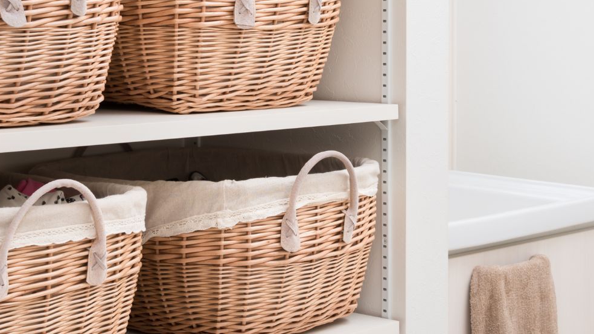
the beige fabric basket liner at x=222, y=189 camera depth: 6 feet.
